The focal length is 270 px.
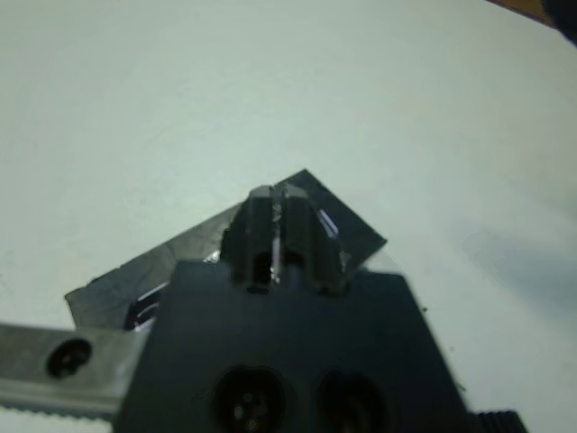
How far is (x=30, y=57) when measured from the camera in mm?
220

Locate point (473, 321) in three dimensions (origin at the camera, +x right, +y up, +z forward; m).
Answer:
(0.095, -0.050, 0.126)

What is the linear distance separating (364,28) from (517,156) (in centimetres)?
22.6

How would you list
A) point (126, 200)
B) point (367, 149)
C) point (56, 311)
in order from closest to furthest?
1. point (56, 311)
2. point (126, 200)
3. point (367, 149)

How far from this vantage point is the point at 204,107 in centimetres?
20.2

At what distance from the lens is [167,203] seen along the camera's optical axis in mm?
147

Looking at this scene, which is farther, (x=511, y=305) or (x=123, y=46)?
(x=123, y=46)

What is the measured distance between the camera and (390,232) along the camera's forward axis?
0.15 m

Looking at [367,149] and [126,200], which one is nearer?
[126,200]

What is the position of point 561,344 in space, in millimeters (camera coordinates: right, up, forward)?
(140, -62, 123)

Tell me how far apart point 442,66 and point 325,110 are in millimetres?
170

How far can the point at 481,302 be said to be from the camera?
0.13 m

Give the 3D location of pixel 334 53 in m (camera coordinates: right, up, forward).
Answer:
(0.061, 0.169, 0.273)

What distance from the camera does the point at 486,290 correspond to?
0.446ft

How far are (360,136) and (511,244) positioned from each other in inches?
4.60

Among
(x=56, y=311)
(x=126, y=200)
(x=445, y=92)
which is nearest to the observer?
(x=56, y=311)

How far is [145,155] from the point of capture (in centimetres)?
16.6

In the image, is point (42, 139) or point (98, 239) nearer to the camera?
point (98, 239)

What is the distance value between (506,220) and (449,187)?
0.04m

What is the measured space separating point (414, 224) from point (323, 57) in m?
0.20

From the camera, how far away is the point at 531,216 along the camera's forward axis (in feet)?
0.56

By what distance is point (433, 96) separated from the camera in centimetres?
24.2

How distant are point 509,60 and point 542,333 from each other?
13.74 inches
